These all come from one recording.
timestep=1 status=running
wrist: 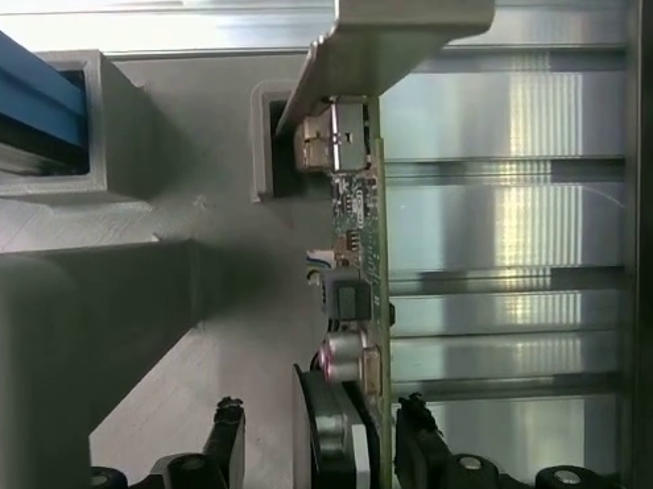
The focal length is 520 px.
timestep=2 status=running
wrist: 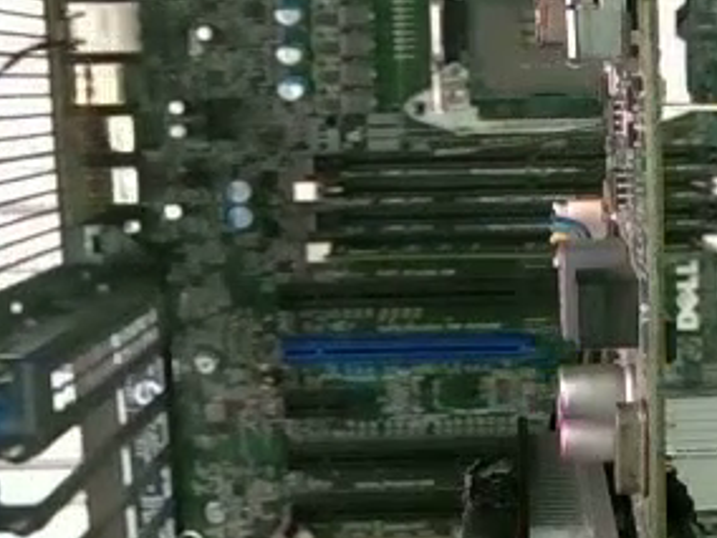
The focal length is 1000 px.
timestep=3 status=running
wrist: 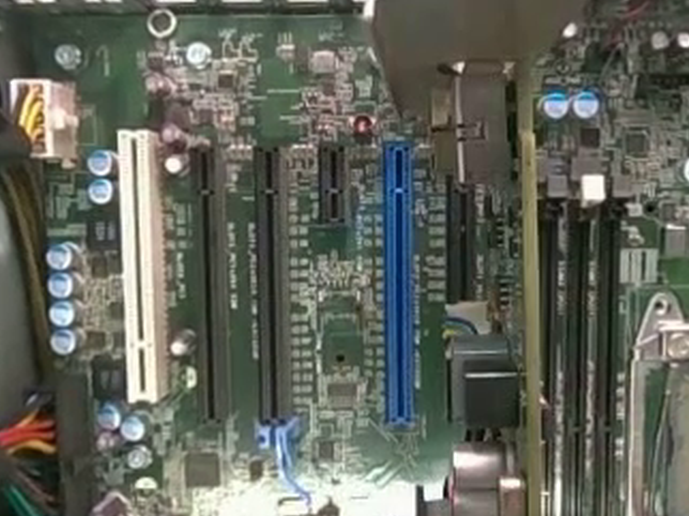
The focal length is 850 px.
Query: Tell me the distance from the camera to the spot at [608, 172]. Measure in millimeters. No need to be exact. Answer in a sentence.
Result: Seen from the camera, the spot at [608, 172] lies at a depth of 271 mm.
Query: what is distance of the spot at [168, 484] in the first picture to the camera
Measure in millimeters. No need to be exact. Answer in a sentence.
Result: From the lens, the spot at [168, 484] in the first picture is about 94 mm away.
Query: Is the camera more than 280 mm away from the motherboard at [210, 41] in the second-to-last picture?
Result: Yes
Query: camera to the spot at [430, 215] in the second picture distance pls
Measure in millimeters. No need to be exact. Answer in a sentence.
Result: Relative to the camera, the spot at [430, 215] in the second picture sits at a depth of 364 mm.
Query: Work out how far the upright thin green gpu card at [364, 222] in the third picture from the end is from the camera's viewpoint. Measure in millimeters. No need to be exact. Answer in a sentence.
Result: The camera is separated from the upright thin green gpu card at [364, 222] in the third picture from the end by 109 mm.
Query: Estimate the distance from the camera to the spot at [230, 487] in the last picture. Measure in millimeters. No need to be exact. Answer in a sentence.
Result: The depth at the spot at [230, 487] in the last picture is 285 mm.
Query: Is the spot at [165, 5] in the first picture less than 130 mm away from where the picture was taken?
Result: No
